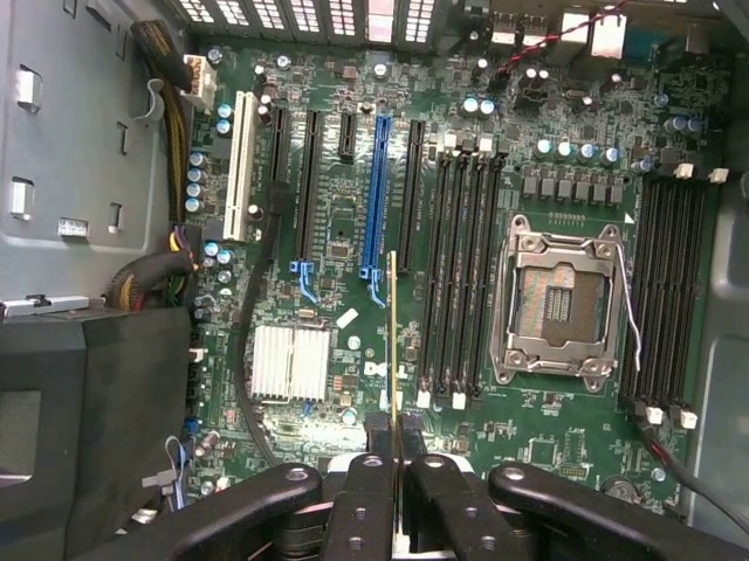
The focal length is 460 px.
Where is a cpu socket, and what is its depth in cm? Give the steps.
Location: (557, 300)
Endpoints: (552, 373), (564, 237)
Size in the image = √((564 - 552)² + (373 - 237)²) = 137 px
Actual size ≈ 8.3 cm
Depth = focal length × actual size / size in the image = 460 × 8.3 / 137 = 27.9 cm
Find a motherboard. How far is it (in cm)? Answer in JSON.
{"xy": [487, 213], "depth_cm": 27.8}
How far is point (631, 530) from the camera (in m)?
0.08
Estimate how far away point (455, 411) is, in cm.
28.3
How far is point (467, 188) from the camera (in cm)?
27.7
